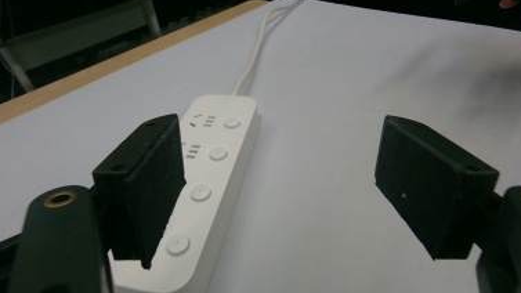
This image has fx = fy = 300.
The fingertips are 12.9 cm off the table.
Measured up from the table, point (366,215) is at 0.0 cm.
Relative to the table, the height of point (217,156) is 3.1 cm.
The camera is 19.6 cm above the table.
